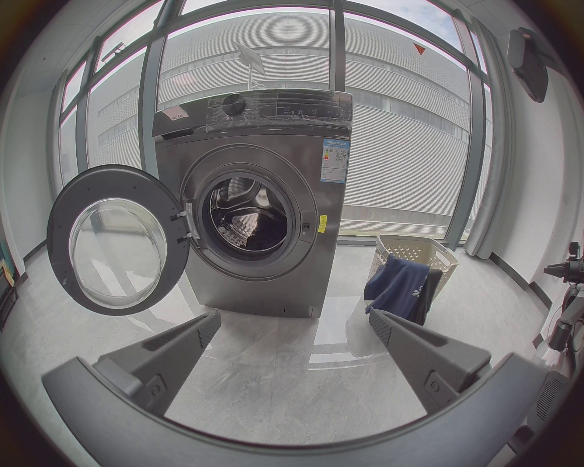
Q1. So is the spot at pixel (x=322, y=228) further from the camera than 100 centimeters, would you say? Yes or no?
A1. No.

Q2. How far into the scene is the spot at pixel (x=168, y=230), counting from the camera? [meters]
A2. About 0.402 meters from the camera.

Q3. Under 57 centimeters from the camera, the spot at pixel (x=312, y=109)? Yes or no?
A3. Yes.

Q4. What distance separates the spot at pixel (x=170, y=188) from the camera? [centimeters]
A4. Approximately 42.5 centimeters.

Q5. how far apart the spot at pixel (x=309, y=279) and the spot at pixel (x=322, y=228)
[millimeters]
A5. About 203 millimeters.

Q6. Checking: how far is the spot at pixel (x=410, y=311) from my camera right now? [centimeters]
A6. I'd estimate 52.0 centimeters.

